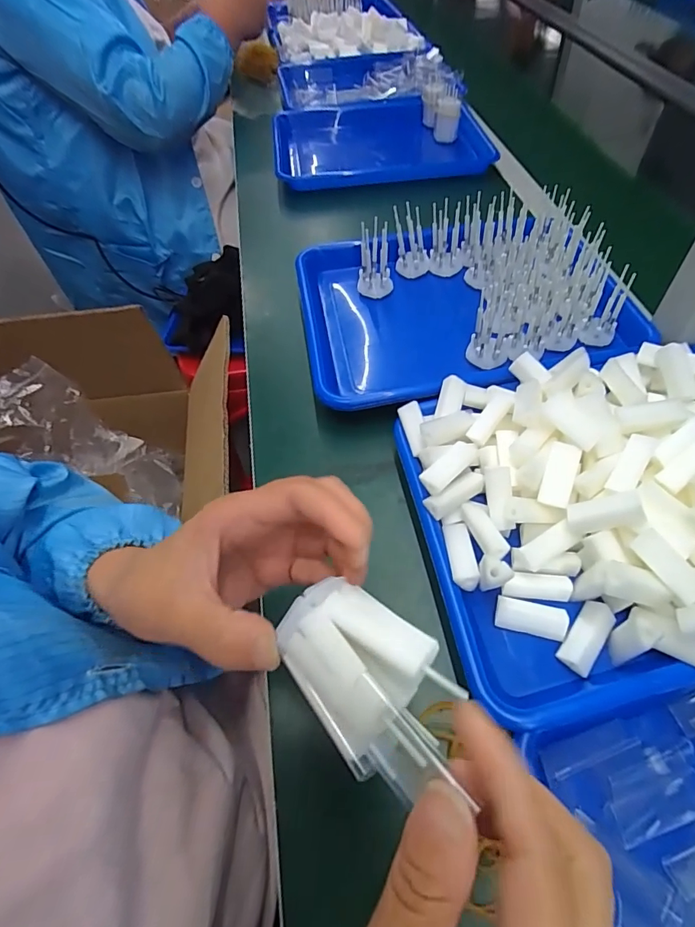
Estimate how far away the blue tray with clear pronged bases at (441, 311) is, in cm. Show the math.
Endpoints: (310, 379), (653, 324)
Real size: about 35.5 cm
Size in the image = sqrt((653 - 310)^2 + (379 - 324)^2) = 347 px
Focal length: about 450 px
Distance = focal length * real size / size in the image = 450 * 35.5 / 347 = 46.0 cm
